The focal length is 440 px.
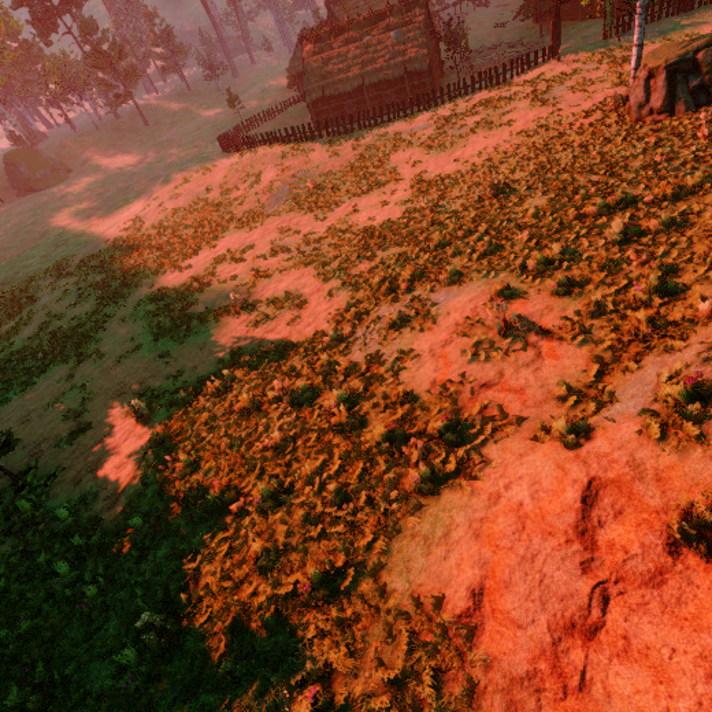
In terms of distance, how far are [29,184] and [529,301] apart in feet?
223

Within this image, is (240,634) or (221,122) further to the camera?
(221,122)

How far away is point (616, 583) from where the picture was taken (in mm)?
4887

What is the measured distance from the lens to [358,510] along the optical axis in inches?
287

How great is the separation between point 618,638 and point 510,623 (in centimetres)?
108

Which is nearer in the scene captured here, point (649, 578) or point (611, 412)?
point (649, 578)

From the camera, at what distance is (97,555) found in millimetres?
9733

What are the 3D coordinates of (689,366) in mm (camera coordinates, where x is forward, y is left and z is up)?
(5793, -4398, -116)

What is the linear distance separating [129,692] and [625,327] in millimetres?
9879

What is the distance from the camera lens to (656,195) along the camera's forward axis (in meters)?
11.1

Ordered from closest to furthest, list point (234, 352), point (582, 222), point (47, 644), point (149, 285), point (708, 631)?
point (708, 631) → point (47, 644) → point (582, 222) → point (234, 352) → point (149, 285)

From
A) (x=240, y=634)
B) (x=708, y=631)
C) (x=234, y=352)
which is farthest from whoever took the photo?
(x=234, y=352)

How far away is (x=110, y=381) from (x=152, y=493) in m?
7.99

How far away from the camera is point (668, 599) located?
4.55m

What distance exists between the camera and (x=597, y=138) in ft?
57.6

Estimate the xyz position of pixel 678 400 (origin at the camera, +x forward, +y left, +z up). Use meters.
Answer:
(5.39, -3.94, -0.53)

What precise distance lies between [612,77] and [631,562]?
2952cm

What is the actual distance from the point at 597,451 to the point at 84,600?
919 cm

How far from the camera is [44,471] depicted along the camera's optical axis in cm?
1347

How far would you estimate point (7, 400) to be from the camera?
18504 millimetres

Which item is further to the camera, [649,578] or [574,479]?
[574,479]

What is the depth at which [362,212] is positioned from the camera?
897 inches

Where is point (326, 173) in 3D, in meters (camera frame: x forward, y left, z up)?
(28.43, 1.95, 12.22)
